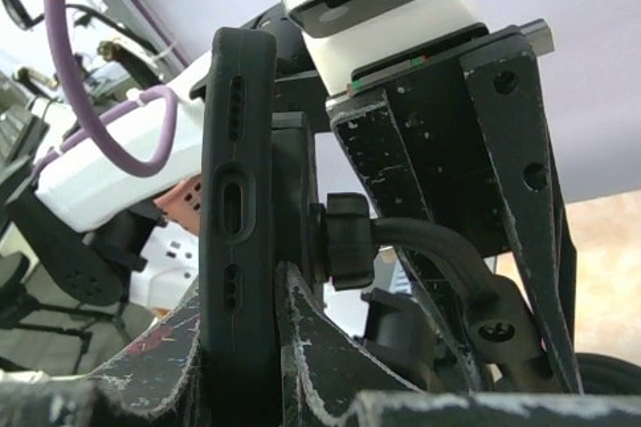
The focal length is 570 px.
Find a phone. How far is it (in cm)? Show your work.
Position in the image: (237, 170)
Endpoints: (200, 231), (273, 230)
Size in the image = sqrt((273 - 200)**2 + (231 - 230)**2) = 73 px
Actual size ~ 1.3 cm
Depth = focal length * actual size / size in the image = 570 * 1.3 / 73 = 10.2 cm
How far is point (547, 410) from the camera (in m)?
0.03
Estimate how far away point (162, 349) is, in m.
0.09
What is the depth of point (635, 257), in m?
0.54
